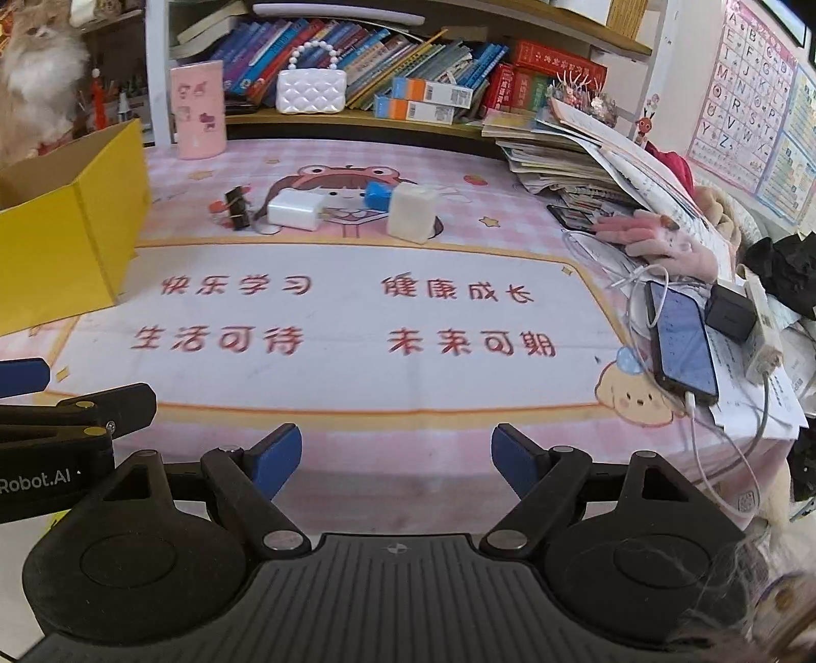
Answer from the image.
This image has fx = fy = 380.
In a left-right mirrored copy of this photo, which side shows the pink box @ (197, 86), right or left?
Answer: Right.
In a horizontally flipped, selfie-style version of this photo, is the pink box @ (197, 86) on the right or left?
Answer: Right.
